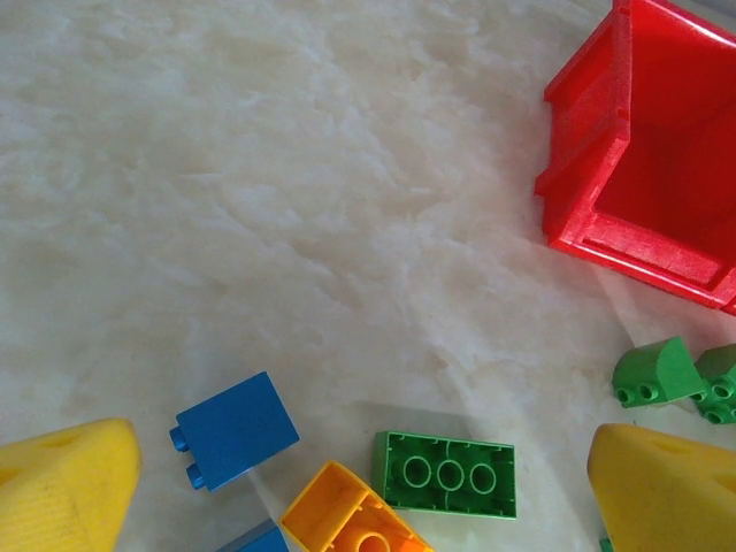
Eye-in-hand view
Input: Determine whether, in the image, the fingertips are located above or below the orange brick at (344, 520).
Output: Above
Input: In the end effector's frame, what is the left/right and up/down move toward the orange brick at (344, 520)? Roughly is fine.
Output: Left 1 cm; down 8 cm
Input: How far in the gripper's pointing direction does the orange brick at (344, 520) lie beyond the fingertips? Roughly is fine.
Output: 4 cm
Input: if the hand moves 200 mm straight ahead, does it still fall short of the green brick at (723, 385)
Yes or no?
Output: No
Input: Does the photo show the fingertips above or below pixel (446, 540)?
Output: Above
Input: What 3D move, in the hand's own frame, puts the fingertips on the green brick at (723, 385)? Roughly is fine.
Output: Right 20 cm; down 9 cm; forward 13 cm
